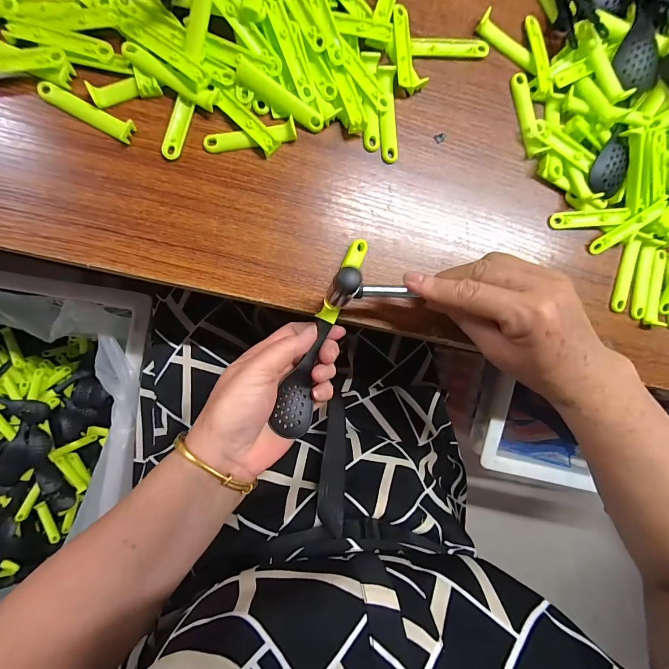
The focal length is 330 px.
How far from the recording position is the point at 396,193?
0.30 m

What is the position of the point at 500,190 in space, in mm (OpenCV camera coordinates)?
(156, -135, 314)

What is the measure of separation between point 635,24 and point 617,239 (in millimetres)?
186

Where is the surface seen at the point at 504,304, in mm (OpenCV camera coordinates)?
(113, -20, 224)

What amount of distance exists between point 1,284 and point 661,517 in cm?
74.4

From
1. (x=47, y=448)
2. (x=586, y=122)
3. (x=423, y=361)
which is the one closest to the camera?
(x=586, y=122)

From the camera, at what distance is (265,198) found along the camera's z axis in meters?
0.29

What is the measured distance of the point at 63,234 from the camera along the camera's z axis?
10.55 inches

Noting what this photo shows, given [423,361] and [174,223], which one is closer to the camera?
[174,223]

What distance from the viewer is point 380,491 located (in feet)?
1.08

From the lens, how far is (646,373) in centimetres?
33.9

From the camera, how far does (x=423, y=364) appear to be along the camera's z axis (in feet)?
1.50

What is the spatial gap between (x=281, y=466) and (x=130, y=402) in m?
0.25

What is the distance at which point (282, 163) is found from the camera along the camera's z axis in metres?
0.29

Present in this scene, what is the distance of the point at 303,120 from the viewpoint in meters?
0.28

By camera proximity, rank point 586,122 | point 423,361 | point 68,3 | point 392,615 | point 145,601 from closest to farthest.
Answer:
1. point 392,615
2. point 145,601
3. point 68,3
4. point 586,122
5. point 423,361

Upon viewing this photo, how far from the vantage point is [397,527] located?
1.026 feet

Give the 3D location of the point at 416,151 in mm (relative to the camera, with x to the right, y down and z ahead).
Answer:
(74, -165, 302)

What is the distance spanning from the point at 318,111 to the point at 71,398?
0.68 m

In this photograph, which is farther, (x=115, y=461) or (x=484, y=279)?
(x=115, y=461)

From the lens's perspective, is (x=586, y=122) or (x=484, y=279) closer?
(x=484, y=279)

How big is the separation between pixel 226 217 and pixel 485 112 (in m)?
0.26

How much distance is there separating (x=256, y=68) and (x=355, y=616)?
1.254 feet
